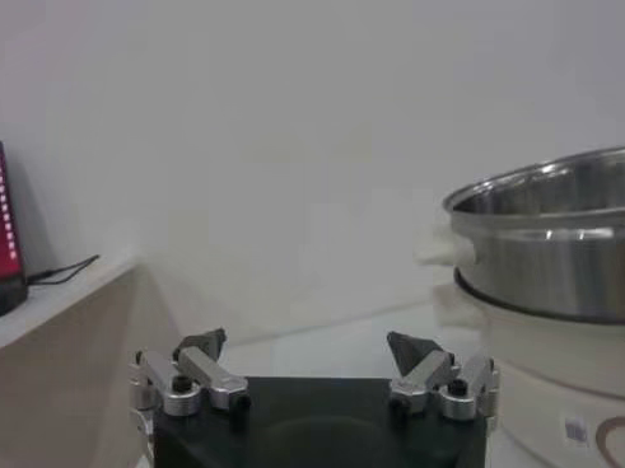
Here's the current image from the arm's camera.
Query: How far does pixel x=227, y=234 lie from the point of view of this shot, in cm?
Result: Close to 72.0 centimeters.
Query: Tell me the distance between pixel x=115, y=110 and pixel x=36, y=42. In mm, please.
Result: The distance is about 174 millimeters.
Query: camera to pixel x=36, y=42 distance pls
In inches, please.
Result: Depth: 26.8 inches.
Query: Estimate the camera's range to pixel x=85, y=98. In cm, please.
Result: Roughly 69.2 centimeters.
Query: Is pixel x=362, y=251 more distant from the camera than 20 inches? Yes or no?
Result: Yes.
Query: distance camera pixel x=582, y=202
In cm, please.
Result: Maybe 46.9 centimeters.
